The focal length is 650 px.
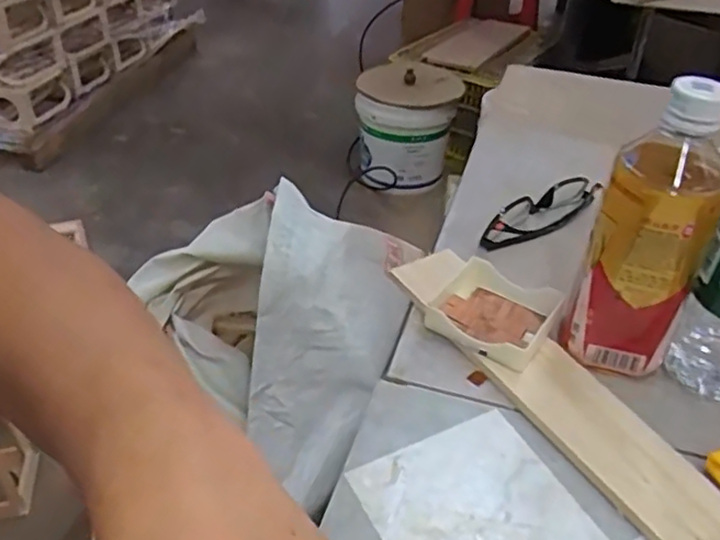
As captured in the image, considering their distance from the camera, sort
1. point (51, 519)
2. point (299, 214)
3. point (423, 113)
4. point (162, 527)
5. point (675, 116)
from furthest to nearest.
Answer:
point (423, 113) → point (51, 519) → point (299, 214) → point (675, 116) → point (162, 527)

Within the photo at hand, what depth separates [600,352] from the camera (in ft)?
1.36

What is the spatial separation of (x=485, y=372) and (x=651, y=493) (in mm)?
118

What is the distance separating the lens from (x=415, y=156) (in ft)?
5.96

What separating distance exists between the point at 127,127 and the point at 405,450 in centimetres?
214.7

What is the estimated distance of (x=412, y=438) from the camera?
380mm

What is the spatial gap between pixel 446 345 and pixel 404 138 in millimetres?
1443

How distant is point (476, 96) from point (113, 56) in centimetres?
125.5

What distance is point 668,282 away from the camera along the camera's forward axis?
36.7 cm

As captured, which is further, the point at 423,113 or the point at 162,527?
the point at 423,113

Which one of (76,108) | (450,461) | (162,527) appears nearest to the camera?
(162,527)

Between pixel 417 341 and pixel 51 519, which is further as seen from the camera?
pixel 51 519

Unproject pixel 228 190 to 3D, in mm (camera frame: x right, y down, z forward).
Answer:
(-467, -285, 2365)

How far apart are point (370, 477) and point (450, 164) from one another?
170.8 centimetres

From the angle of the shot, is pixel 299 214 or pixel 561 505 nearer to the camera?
pixel 561 505

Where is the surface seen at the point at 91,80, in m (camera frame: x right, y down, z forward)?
(-0.890, -0.630, 2.220)

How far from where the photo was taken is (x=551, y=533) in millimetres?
335

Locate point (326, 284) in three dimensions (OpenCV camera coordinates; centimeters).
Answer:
(-3.2, 1.5, 63.5)

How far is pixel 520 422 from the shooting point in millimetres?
390

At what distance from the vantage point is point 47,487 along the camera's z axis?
3.652 feet

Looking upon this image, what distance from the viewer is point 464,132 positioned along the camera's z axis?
6.493ft

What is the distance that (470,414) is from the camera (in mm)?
397

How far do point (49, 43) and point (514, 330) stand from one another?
77.28 inches
